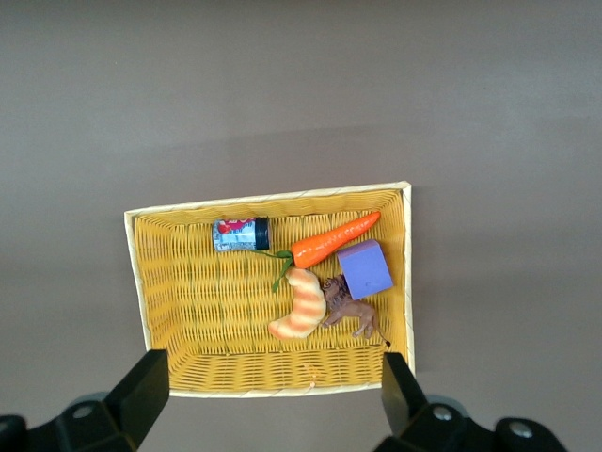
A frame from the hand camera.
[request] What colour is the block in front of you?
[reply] The block is purple.
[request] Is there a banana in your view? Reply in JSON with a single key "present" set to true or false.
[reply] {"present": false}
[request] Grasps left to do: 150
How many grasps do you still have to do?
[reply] I have 150 grasps left to do.
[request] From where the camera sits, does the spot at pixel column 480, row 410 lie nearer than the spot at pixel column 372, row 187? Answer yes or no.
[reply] No
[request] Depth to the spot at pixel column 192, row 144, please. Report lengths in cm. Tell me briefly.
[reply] About 54.0 cm.
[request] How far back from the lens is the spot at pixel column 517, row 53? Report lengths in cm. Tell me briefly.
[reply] It's about 50.9 cm away.
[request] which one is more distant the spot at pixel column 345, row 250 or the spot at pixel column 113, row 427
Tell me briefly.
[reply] My answer is the spot at pixel column 345, row 250.
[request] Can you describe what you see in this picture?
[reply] A yellow woven basket on a grey surface holds a toy carrot, a croissant, a purple block, a lion figurine and a small can-like container, with two dark gripper fingers at the bottom edge.
